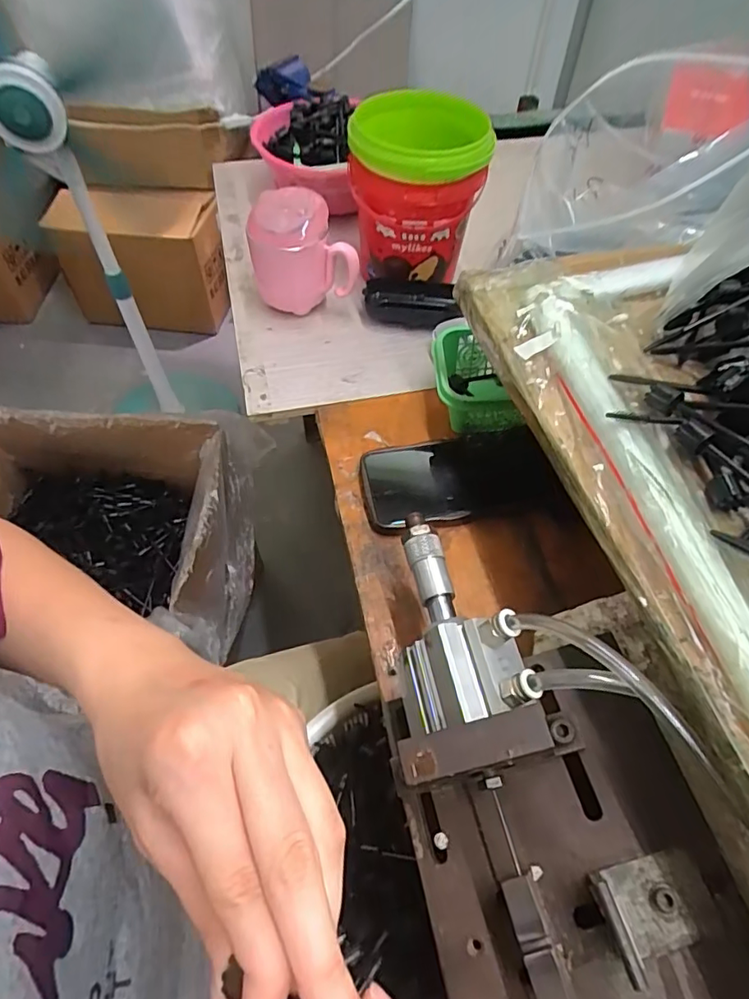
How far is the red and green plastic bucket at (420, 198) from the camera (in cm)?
55.8
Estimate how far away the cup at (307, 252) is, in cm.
54.5
